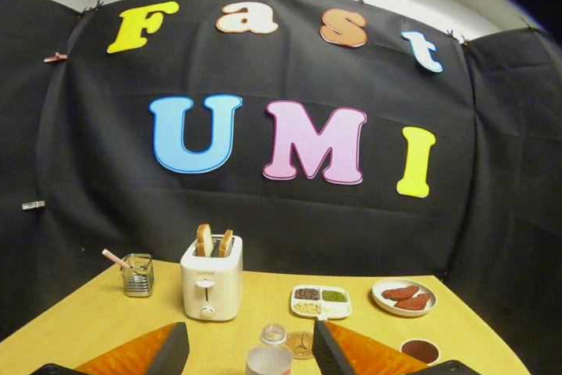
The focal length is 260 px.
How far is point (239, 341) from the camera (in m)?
0.47
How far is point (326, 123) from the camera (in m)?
0.81
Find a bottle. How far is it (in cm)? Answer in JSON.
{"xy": [268, 358], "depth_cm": 26.7}
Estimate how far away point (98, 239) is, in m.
0.83
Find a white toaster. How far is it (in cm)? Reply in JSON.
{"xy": [212, 273], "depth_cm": 49.2}
